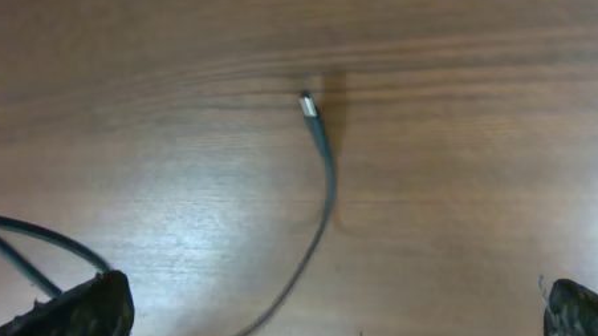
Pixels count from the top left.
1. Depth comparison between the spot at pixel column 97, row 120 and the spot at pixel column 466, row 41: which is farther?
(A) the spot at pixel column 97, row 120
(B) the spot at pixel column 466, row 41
(A) the spot at pixel column 97, row 120
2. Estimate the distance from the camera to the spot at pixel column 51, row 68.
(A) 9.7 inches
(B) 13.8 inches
(B) 13.8 inches
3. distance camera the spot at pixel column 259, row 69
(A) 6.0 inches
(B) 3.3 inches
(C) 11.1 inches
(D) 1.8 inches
(C) 11.1 inches
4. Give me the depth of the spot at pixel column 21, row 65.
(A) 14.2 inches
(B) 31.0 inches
(A) 14.2 inches
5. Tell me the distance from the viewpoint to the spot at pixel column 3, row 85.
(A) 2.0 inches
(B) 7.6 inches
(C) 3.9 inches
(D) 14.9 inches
(D) 14.9 inches
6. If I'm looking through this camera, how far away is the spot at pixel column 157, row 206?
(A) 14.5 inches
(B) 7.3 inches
(A) 14.5 inches
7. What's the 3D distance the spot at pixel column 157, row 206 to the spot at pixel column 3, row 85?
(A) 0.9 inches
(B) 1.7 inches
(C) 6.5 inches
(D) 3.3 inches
(C) 6.5 inches
